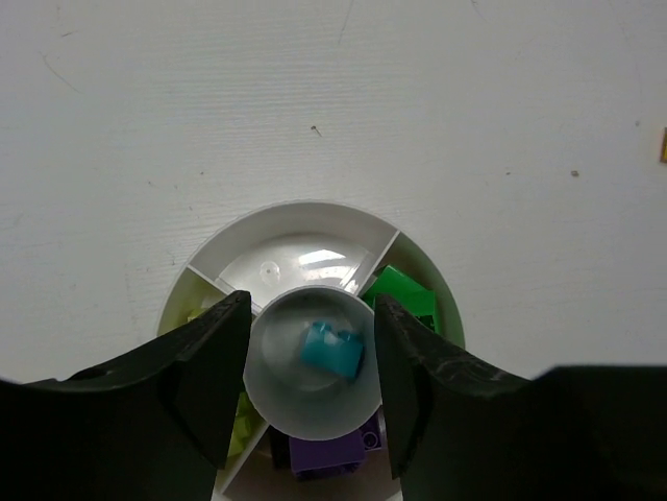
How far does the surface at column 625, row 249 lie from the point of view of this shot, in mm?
Roughly 314 millimetres.

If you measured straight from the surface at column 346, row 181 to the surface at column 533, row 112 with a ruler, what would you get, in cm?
Roughly 16.3 centimetres.

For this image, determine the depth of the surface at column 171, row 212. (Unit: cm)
Roughly 28.8 centimetres.

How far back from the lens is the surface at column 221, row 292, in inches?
Roughly 7.9 inches.

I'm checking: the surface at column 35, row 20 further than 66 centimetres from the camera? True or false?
False.

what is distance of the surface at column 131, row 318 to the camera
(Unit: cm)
Roughly 27.6 centimetres.

